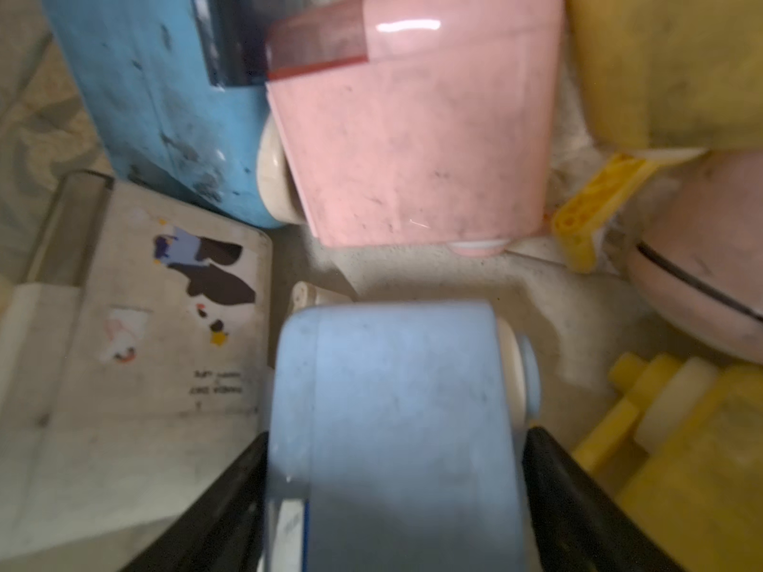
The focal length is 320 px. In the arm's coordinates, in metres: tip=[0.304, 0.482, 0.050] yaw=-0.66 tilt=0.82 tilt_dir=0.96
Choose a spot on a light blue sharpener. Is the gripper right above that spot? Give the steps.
Light blue sharpener: pixel (397, 396)
Spot straight below the gripper: (399, 456)
Error right in the picture ≈ 0.001 m
Error up in the picture ≈ 0.015 m
Picture right, in the arm's axes = (cos(yaw), sin(yaw)) = (cos(-0.66), sin(-0.66)) = (0.790, -0.613)
Picture up, in the arm's axes = (-sin(yaw), cos(yaw)) = (0.613, 0.790)
Move = error right × picture right + error up × picture up = 0.001 × (0.790, -0.613) + 0.015 × (0.613, 0.790) = (0.010, 0.011) m
New position = tip + move = (0.304, 0.482) + (0.010, 0.011) = (0.314, 0.493) m
Length of the move = √(0.010² + 0.011²) = 0.015 m
Lined up (within 0.02 m)? 0.015 < 0.02, so yes
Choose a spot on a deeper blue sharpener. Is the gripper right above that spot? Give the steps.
Deeper blue sharpener: pixel (163, 108)
Spot straight below the gripper: (399, 456)
Error right in the picture ≈ -0.069 m
Error up in the picture ≈ 0.091 m
Picture right, in the arm's axes = (cos(yaw), sin(yaw)) = (cos(-0.66), sin(-0.66)) = (0.790, -0.613)
Picture up, in the arm's axes = (-sin(yaw), cos(yaw)) = (0.613, 0.790)
Move = error right × picture right + error up × picture up = -0.069 × (0.790, -0.613) + 0.091 × (0.613, 0.790) = (0.001, 0.114) m
New position = tip + move = (0.304, 0.482) + (0.001, 0.114) = (0.305, 0.596) m
Length of the move = √(0.001² + 0.114²) = 0.114 m
Lined up (within 0.02 m)? 0.114 ≥ 0.02, so no
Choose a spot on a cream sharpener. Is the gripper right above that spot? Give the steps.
Cream sharpener: pixel (149, 322)
Spot straight below the gripper: (399, 456)
Error right in the picture ≈ -0.069 m
Error up in the picture ≈ 0.033 m
Picture right, in the arm's axes = (cos(yaw), sin(yaw)) = (cos(-0.66), sin(-0.66)) = (0.790, -0.613)
Picture up, in the arm's axes = (-sin(yaw), cos(yaw)) = (0.613, 0.790)
Move = error right × picture right + error up × picture up = -0.069 × (0.790, -0.613) + 0.033 × (0.613, 0.790) = (-0.034, 0.068) m
New position = tip + move = (0.304, 0.482) + (-0.034, 0.068) = (0.270, 0.550) m
Length of the move = √((-0.034)² + 0.068²) = 0.076 m
Lined up (within 0.02 m)? 0.076 ≥ 0.02, so no
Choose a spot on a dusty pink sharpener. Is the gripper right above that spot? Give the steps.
Dusty pink sharpener: pixel (752, 268)
Spot straight below the gripper: (399, 456)
Error right in the picture ≈ 0.093 m
Error up in the picture ≈ 0.045 m
Picture right, in the arm's axes = (cos(yaw), sin(yaw)) = (cos(-0.66), sin(-0.66)) = (0.790, -0.613)
Picture up, in the arm's axes = (-sin(yaw), cos(yaw)) = (0.613, 0.790)
Move = error right × picture right + error up × picture up = 0.093 × (0.790, -0.613) + 0.045 × (0.613, 0.790) = (0.101, -0.021) m
New position = tip + move = (0.304, 0.482) + (0.101, -0.021) = (0.405, 0.461) m
Length of the move = √(0.101² + (-0.021)²) = 0.103 m
Lined up (within 0.02 m)? 0.103 ≥ 0.02, so no
